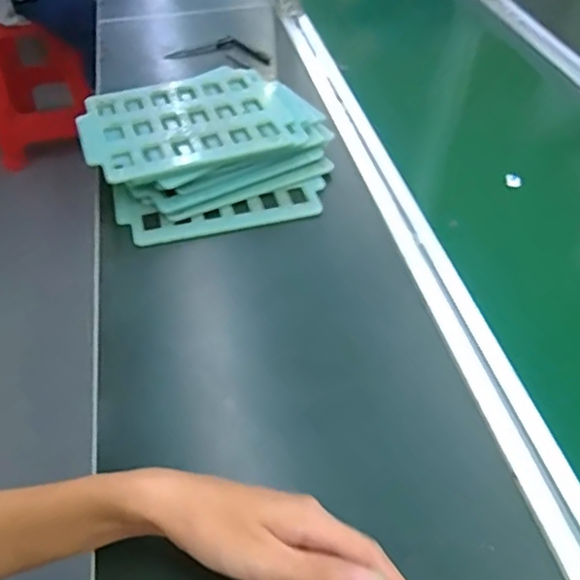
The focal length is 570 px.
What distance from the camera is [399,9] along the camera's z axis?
7.114ft

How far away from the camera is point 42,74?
1.96 metres

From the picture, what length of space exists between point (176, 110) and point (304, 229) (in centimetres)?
21.0

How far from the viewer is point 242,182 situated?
614 mm

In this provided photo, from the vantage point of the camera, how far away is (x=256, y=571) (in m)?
0.29

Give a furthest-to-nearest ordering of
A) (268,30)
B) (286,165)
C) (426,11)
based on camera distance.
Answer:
(426,11) → (268,30) → (286,165)

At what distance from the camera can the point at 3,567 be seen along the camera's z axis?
343mm

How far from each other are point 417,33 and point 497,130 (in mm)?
1029

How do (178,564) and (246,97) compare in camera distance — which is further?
(246,97)

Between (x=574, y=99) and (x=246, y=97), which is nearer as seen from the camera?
(x=246, y=97)

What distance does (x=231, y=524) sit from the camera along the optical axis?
0.30m

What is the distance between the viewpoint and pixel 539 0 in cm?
125.9

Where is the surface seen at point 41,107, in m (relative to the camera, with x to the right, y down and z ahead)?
(-0.869, -0.630, 1.997)

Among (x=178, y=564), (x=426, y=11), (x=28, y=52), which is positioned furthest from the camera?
(x=426, y=11)

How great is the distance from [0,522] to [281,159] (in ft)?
1.45

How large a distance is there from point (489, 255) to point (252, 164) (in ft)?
2.95

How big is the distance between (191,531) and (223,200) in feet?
1.26

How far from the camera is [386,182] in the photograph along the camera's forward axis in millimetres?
640

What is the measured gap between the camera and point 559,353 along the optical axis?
1201mm

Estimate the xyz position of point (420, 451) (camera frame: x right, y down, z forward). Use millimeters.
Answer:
(132, 165, 569)

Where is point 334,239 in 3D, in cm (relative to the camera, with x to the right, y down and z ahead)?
(4.7, -5.2, 61.1)

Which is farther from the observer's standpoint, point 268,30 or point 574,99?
point 574,99

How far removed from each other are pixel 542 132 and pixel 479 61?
0.23 metres
